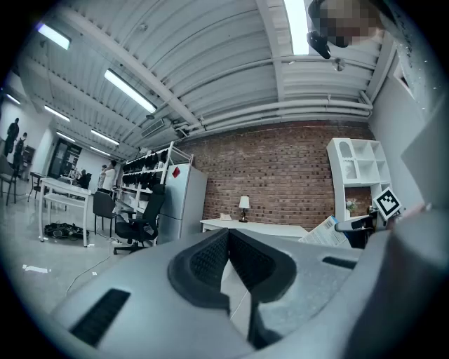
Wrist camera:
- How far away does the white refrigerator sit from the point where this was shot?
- 1.366 m, roughly.
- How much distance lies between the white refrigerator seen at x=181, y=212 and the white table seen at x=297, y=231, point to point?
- It's about 1.433 m.
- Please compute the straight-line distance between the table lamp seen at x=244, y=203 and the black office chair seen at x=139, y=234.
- Approximately 1.431 m.
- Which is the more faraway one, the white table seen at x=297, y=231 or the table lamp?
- The table lamp is the farther one.
